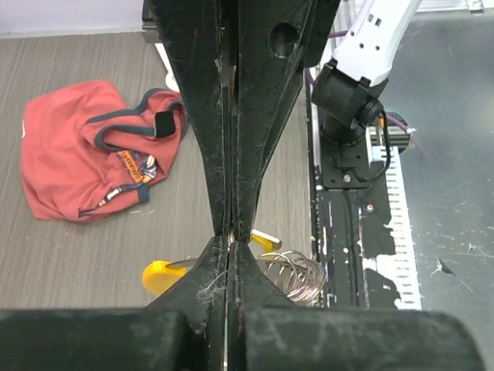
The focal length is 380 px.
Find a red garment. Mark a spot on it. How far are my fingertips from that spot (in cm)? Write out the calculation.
Where the fingertips would meet: at (225, 245), depth ≈ 14.9 cm
Red garment: at (86, 158), depth ≈ 58.5 cm
Forward = object depth − fingertip depth = 58.5 − 14.9 = 43.6 cm
Right of the fingertips ≈ -22.2 cm
Down from the fingertips ≈ -8.5 cm
Distance = √(forward² + right² + down²) = √(43.6² + (-22.2)² + (-8.5)²) = 49.7 cm
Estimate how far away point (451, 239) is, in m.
0.515
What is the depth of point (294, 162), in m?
0.585
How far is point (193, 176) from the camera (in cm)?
59.6
